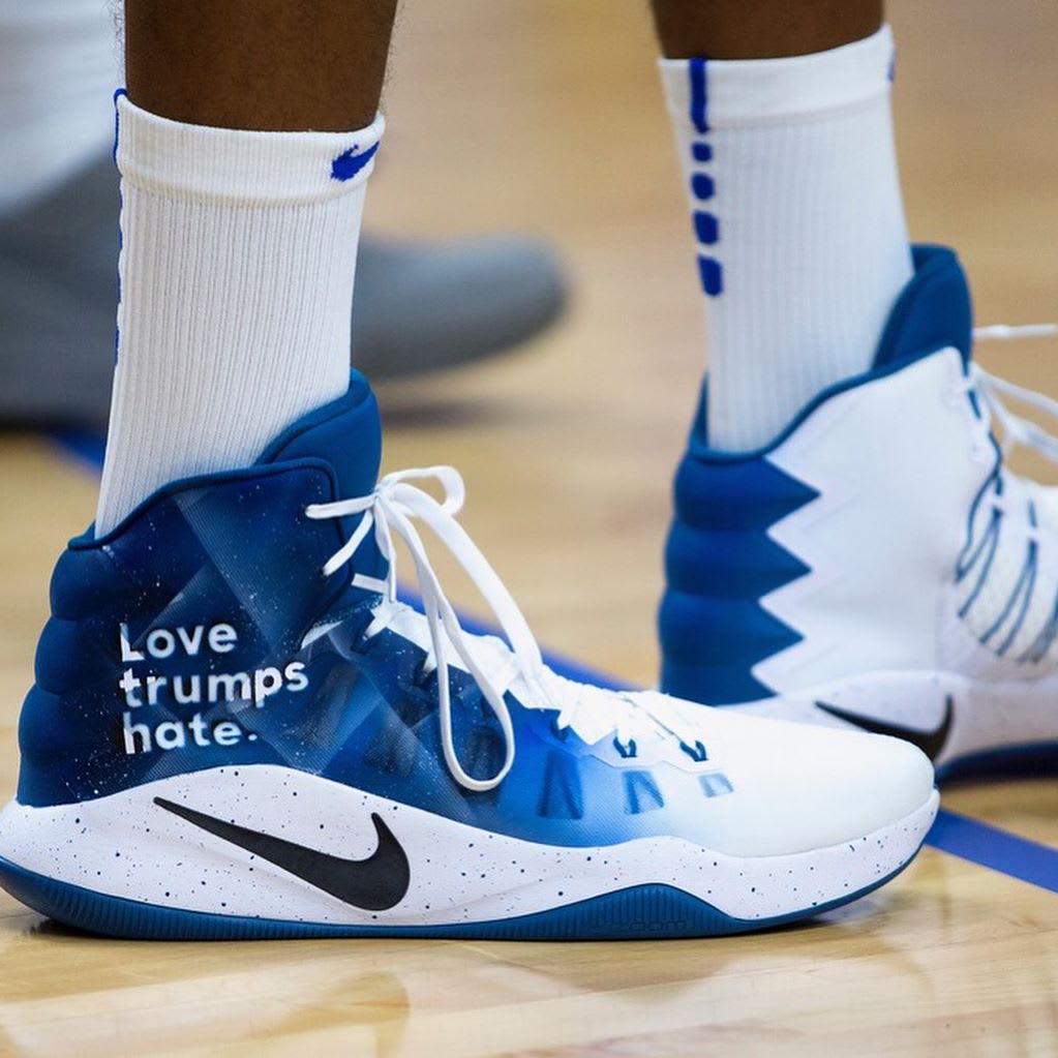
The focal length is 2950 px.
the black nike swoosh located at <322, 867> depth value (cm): 103.9
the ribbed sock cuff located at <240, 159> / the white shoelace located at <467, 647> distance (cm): 19.0
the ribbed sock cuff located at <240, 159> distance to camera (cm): 100.2
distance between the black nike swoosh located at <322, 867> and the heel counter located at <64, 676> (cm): 11.3
